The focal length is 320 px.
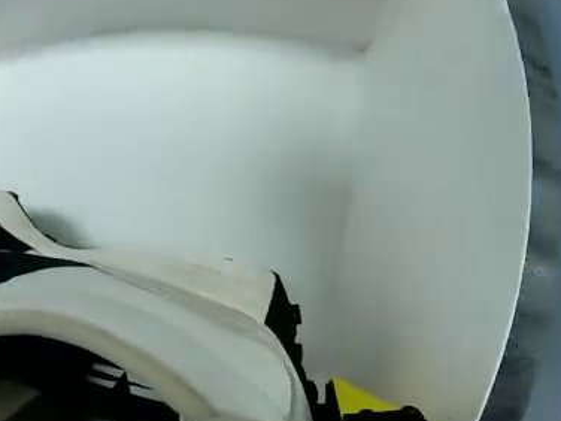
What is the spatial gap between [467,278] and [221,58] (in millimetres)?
202

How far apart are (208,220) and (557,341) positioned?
1.186ft

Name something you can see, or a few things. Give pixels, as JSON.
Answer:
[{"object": "heel wall", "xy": [245, 400]}]

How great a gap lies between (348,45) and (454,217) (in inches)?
6.57

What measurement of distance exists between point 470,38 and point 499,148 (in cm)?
4.6

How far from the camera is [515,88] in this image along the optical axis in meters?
0.064

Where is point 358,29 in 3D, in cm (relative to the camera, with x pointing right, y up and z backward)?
(4.9, 12.4, -18.3)

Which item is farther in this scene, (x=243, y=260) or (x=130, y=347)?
(x=243, y=260)

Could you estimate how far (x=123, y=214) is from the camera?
0.187m

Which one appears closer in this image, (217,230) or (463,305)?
(463,305)

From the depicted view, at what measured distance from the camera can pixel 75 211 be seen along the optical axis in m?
0.184

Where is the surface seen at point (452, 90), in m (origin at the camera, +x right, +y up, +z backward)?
(0.061, 0.046, -0.097)

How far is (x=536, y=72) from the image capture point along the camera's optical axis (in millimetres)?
237

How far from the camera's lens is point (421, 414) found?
0.076 meters

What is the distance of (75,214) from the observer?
0.184m

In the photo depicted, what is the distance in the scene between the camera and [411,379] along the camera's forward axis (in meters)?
0.094

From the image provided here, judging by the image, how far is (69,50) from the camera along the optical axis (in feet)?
0.644
